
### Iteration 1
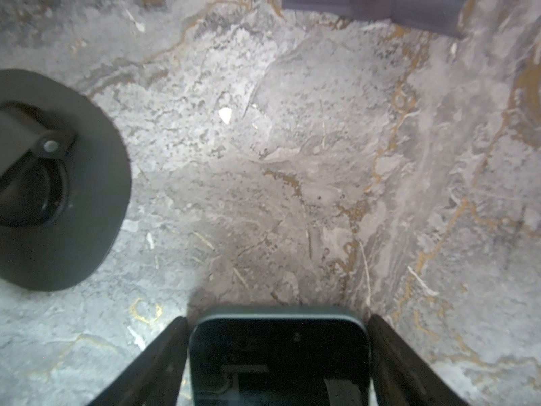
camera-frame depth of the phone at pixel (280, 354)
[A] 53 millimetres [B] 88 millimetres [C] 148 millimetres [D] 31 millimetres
B

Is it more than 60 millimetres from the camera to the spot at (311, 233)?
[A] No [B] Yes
B

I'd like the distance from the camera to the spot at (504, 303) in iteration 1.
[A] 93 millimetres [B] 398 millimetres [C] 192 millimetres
A


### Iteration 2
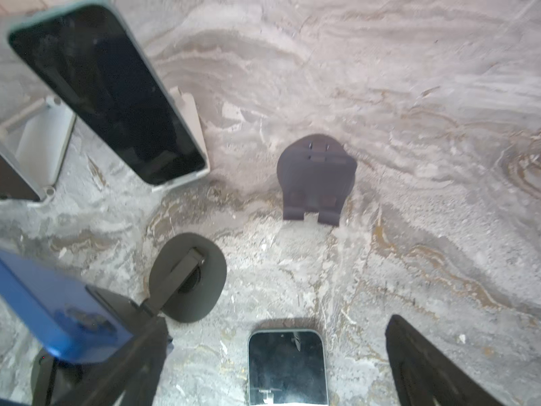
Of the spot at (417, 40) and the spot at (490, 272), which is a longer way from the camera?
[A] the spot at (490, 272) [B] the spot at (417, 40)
B

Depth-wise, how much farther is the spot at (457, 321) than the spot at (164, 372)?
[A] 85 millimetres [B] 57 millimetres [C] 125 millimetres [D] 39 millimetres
C

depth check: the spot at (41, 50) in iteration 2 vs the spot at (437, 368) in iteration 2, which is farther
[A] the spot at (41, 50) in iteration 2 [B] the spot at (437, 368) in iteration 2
A

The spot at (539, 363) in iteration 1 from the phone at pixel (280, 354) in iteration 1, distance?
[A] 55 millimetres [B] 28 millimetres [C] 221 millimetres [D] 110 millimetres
D

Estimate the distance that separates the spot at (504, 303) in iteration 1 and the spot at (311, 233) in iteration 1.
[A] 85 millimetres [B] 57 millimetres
A

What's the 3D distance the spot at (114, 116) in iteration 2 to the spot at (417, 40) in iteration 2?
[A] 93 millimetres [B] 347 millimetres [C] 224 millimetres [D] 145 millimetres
B

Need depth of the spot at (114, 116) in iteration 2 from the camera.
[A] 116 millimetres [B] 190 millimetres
B

